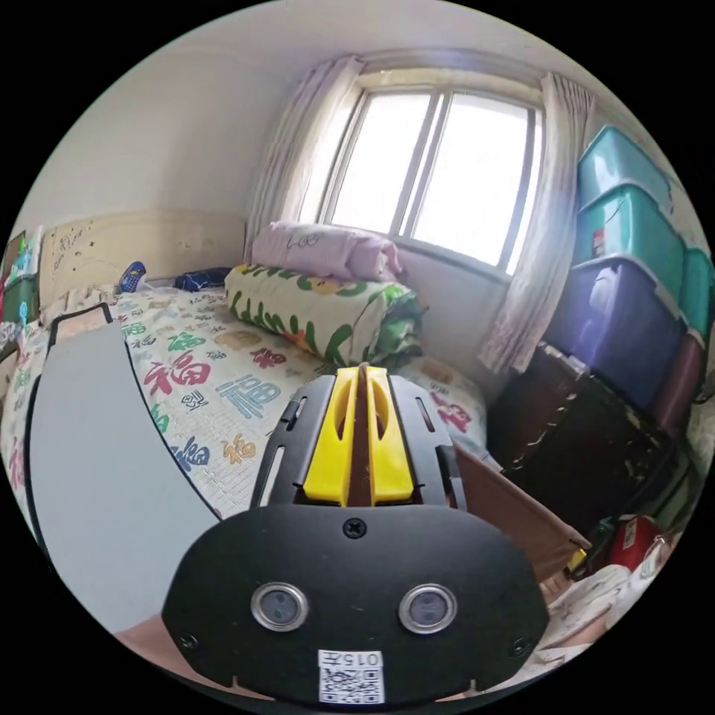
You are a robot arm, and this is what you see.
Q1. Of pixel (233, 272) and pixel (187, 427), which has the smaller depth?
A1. pixel (187, 427)

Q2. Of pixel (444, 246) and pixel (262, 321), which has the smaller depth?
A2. pixel (262, 321)

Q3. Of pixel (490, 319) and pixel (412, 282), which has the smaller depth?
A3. pixel (490, 319)

